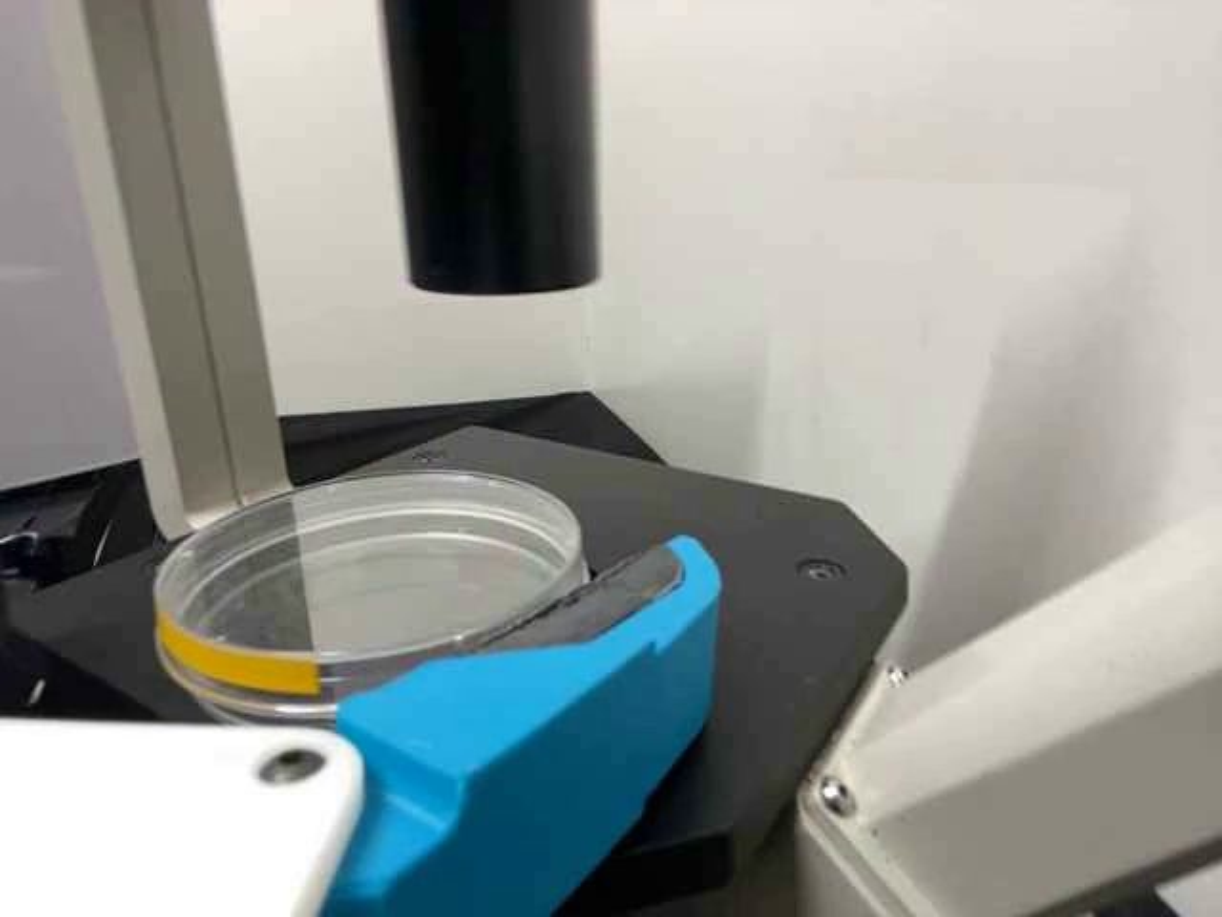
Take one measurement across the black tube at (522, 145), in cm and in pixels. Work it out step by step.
True size ≈ 4.4 cm
Edge pixels: (398, 149), (594, 144)
Size in pixels = √((594 − 398)² + (149 − 144)²) = 196 px
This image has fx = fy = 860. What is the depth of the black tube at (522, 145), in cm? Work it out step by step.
Distance from the camera = focal length × true size / size in pixels = 860 × 4.4 / 196 = 19.3 cm
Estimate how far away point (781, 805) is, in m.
0.162
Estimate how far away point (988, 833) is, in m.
0.148
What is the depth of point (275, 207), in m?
1.020
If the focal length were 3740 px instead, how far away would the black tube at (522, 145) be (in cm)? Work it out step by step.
Distance from the camera = focal length × true size / size in pixels = 3740 × 4.4 / 196 = 84.0 cm
